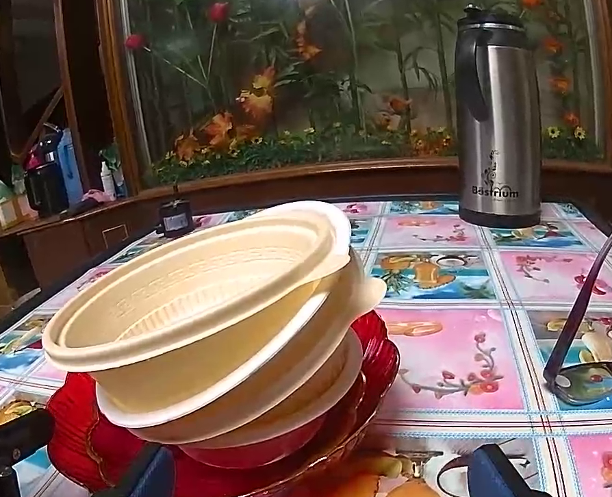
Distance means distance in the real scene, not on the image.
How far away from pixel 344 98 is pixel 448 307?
1.213 metres

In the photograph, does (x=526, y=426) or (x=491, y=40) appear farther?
(x=491, y=40)

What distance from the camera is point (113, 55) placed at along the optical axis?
4.743ft

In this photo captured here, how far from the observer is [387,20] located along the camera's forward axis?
1285 mm

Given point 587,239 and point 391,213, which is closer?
point 587,239

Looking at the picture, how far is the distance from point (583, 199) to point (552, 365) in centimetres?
130.3

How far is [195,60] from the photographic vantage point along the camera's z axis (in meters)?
1.465

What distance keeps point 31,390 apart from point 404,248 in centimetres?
43.4

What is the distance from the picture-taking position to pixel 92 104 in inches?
63.73

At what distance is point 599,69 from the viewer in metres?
1.124

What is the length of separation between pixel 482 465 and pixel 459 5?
1.525 meters

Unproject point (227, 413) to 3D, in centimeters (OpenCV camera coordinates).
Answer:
(-2.9, 5.8, 14.2)

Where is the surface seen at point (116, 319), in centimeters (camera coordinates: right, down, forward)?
(-10.5, 3.5, 21.3)

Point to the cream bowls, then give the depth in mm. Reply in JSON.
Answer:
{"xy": [205, 331], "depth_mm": 133}

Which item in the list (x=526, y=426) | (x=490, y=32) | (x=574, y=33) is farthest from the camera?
(x=574, y=33)

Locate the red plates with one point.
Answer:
[369, 365]

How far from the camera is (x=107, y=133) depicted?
1.674 metres

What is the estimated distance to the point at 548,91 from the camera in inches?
48.43

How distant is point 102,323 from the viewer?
0.668 feet
